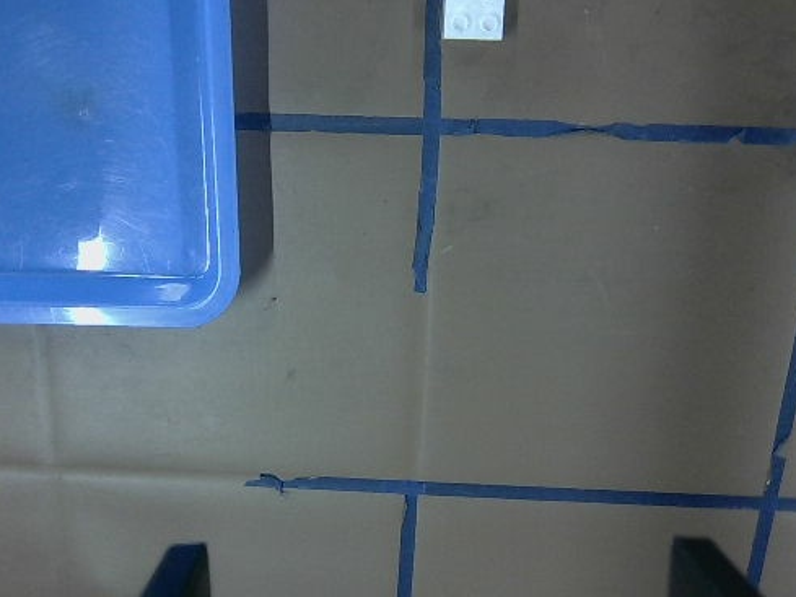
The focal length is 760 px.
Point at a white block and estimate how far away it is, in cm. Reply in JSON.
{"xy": [476, 0], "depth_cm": 40.7}
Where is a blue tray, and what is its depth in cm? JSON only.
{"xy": [44, 114], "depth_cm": 45.3}
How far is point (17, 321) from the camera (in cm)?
45.6
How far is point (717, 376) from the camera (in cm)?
48.1
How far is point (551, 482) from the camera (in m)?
0.507
